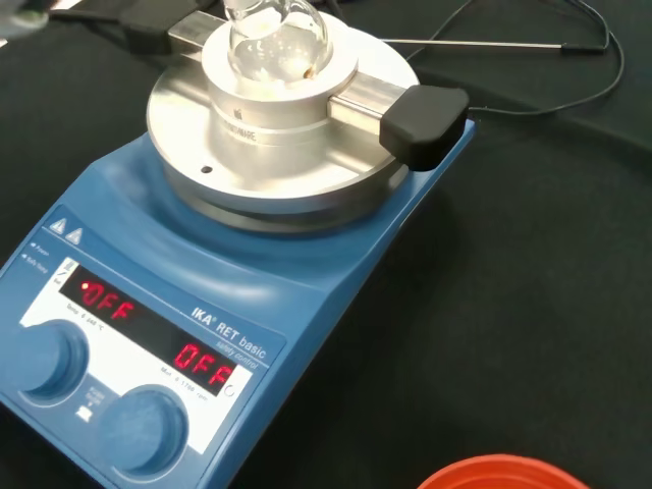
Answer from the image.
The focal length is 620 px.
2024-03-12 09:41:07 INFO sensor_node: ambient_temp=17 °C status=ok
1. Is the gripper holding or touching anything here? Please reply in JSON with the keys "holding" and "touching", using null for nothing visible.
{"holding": null, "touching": null}
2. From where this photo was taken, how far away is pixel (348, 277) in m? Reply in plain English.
From where the picture was taken, pixel (348, 277) is about 0.298 m away.
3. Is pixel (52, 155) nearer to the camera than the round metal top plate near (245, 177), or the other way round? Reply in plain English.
In this photo, of the round metal top plate near (245, 177) and pixel (52, 155), the one closer to the camera is the round metal top plate near (245, 177).
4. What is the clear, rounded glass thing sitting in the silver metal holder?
A glass flask
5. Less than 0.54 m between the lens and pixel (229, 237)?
yes
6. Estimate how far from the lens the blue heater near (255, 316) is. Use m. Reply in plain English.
In camera coordinates, the blue heater near (255, 316) has a depth of 0.288 m.
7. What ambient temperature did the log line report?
17 °C
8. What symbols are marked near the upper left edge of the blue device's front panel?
Two small triangular warning symbols are printed there.
